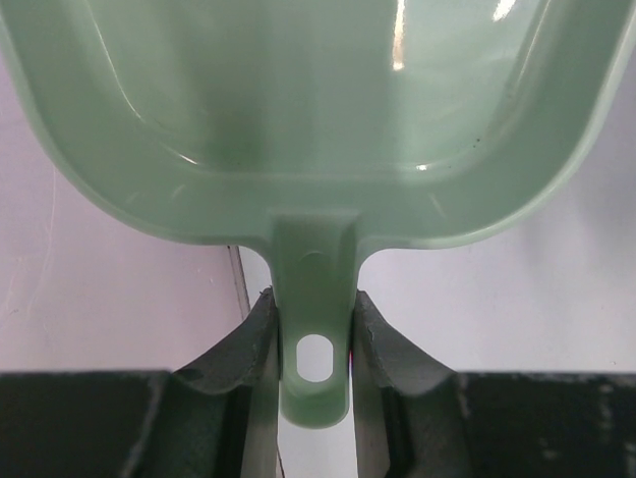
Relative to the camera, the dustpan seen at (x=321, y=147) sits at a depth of 121 mm.
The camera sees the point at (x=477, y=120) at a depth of 114 mm.
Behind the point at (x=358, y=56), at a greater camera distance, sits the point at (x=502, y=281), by 155 mm.
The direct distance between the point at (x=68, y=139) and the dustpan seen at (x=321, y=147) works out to 67 mm.
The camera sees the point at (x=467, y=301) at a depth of 276 mm.
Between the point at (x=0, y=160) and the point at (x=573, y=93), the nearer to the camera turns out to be the point at (x=573, y=93).
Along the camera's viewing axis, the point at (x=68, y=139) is 101 mm out.
